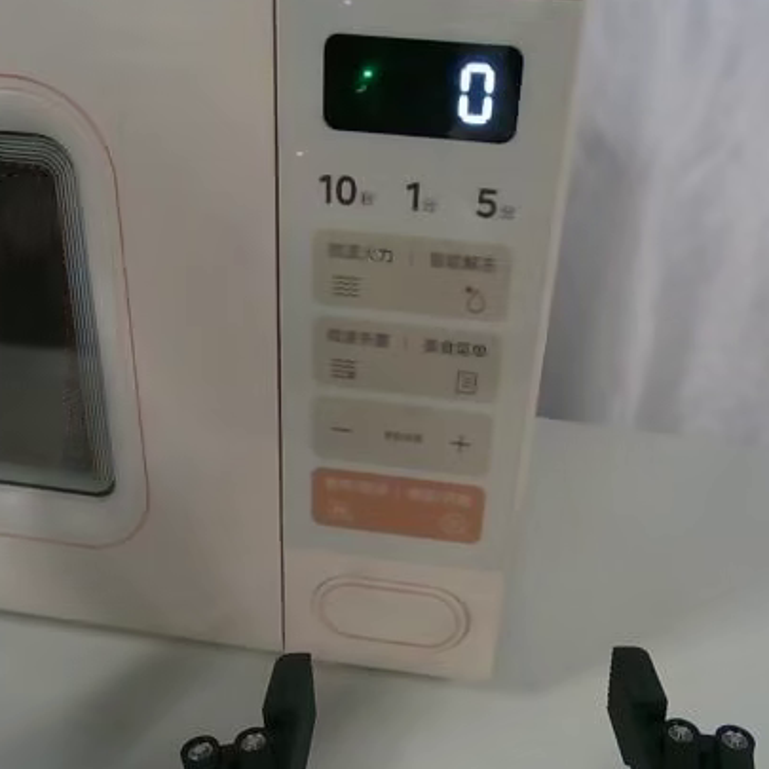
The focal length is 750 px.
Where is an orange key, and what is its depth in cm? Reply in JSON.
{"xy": [399, 506], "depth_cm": 25.2}
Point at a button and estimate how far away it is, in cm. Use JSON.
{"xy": [388, 614], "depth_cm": 27.4}
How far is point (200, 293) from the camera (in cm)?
23.0
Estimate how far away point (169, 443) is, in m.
0.26
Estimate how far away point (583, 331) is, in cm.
58.7
